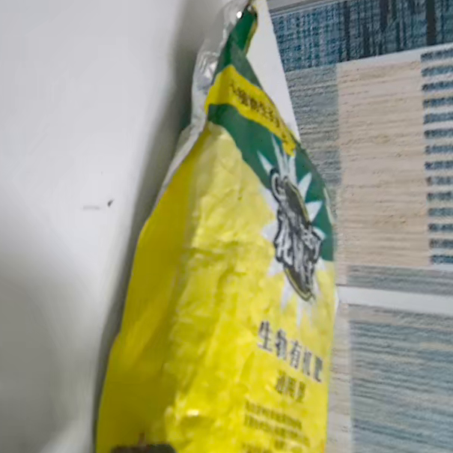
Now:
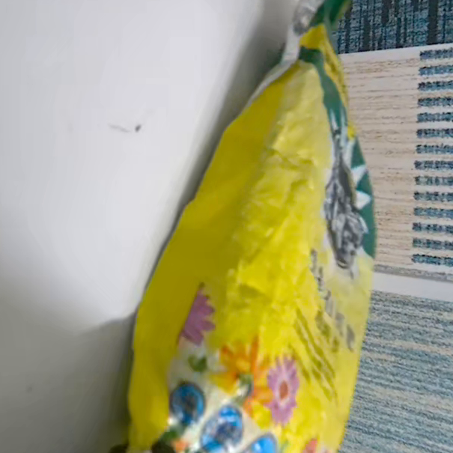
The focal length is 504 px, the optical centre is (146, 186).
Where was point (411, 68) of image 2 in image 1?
[413, 71]
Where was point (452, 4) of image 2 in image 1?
[449, 4]
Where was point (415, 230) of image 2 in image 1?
[431, 231]
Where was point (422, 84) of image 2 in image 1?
[426, 86]
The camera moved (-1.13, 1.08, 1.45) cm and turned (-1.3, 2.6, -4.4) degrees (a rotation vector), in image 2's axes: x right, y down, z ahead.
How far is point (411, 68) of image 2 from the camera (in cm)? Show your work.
In image 1: (413, 71)
Lens distortion: small, but non-square pixels can throw off triangulation
Estimated depth ≈ 53.7 cm
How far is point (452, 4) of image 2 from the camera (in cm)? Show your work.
In image 1: (449, 4)
Lens distortion: small, but non-square pixels can throw off triangulation
Estimated depth ≈ 51.4 cm
